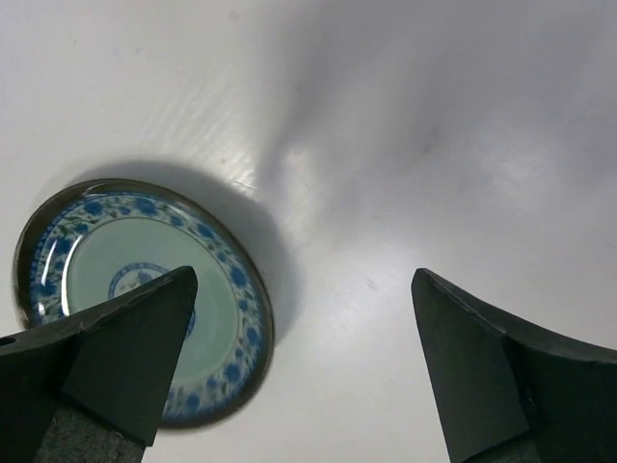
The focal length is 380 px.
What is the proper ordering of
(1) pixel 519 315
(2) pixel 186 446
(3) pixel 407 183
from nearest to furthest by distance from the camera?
(3) pixel 407 183, (1) pixel 519 315, (2) pixel 186 446

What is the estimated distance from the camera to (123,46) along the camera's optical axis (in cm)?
16.7

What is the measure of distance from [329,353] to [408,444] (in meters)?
0.091

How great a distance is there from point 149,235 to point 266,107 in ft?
0.302

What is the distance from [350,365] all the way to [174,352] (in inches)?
4.90

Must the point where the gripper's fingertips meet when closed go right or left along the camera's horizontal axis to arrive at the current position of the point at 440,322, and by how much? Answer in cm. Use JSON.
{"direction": "right", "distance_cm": 4.5}

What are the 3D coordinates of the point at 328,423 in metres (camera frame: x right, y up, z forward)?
(0.011, -0.128, 0.248)

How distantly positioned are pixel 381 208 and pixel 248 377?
12.5cm

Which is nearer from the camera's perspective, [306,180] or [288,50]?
[288,50]

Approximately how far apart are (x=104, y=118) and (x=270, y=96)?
82 millimetres

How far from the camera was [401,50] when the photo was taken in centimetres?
15.6

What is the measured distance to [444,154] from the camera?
17.1 centimetres

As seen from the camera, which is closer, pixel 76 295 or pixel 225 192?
pixel 225 192

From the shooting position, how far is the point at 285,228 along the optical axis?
19.4cm

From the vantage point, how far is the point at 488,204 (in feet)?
0.585

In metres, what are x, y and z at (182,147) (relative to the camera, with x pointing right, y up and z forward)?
(-0.062, 0.039, 0.182)

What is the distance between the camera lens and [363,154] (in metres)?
0.175

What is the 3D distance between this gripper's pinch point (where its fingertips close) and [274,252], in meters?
0.053

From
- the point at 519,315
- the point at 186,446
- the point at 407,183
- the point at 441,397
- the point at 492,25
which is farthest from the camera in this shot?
the point at 186,446

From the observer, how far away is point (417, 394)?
0.230 metres

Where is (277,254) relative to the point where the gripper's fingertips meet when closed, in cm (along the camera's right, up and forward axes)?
(-1.2, 0.6, 5.1)

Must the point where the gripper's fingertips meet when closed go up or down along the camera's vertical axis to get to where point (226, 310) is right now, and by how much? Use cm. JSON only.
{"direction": "down", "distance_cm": 2.6}

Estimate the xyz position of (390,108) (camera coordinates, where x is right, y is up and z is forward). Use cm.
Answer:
(3.5, 5.3, 16.6)

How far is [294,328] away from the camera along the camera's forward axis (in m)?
0.219

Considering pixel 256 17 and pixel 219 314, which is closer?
pixel 256 17

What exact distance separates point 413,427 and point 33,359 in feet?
0.766

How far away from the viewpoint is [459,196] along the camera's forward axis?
7.02 inches
